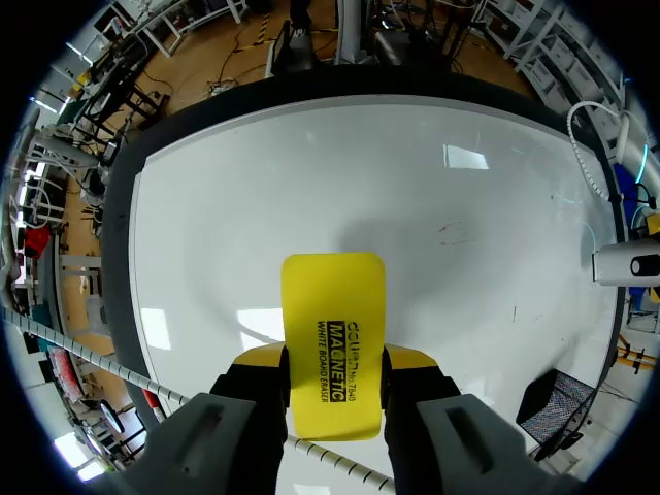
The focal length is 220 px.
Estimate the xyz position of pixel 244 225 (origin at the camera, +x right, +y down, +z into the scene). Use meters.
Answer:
(-0.081, -0.025, 0.183)

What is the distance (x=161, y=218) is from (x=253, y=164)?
0.131 m

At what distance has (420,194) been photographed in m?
0.175

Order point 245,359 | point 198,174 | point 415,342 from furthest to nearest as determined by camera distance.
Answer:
1. point 198,174
2. point 415,342
3. point 245,359

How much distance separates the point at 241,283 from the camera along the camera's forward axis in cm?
18.0

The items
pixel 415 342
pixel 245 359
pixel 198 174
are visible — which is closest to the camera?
pixel 245 359

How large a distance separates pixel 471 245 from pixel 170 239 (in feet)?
0.998

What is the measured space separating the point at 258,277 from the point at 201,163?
144 millimetres

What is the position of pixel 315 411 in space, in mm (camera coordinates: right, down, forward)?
(-10, 79, 87)

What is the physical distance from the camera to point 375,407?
0.286ft

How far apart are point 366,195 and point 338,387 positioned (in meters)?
0.145

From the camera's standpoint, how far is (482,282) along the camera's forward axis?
0.167 meters

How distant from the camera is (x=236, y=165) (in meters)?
0.187

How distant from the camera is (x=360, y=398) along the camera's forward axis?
88mm

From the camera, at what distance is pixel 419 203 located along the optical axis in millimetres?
175

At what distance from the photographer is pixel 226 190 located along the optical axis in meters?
0.186

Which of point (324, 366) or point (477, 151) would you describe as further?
point (477, 151)

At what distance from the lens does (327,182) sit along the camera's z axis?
0.592 ft

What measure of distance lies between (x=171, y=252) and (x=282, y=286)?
17.9cm

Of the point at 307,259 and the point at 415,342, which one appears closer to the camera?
the point at 307,259

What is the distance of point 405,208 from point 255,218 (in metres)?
0.131

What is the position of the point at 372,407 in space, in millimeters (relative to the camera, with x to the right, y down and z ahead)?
(19, 77, 87)
